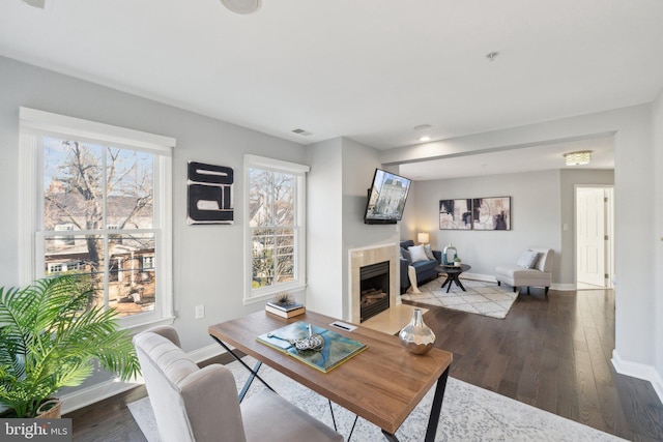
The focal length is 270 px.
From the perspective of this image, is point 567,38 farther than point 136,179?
No

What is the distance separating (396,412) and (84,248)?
2.44 meters

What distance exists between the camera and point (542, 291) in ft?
17.7

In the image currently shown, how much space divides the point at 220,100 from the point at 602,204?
7.25 meters

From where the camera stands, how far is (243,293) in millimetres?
3012

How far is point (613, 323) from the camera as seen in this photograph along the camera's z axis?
368cm

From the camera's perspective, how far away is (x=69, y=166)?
2.04m

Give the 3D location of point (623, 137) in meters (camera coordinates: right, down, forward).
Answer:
(2.66, -0.76, 2.50)

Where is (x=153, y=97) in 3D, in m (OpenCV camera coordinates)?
(-1.52, -1.06, 2.35)

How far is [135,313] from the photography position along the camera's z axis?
7.61 feet

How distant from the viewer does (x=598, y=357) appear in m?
2.78

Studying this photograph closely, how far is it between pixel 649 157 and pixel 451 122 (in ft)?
5.42

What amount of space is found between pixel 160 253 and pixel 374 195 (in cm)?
242

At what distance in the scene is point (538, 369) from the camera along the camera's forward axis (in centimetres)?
257

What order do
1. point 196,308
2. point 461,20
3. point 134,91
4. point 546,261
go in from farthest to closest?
point 546,261 → point 196,308 → point 134,91 → point 461,20

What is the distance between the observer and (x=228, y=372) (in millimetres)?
815

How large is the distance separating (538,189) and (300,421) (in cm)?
660

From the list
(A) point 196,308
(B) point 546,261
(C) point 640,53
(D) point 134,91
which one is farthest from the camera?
(B) point 546,261

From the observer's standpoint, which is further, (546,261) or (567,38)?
(546,261)

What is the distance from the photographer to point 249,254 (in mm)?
3068

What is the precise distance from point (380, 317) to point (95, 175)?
3.56 metres

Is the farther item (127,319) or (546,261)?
(546,261)

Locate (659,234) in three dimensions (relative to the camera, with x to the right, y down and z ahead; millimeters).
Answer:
(2650, 109, 2217)
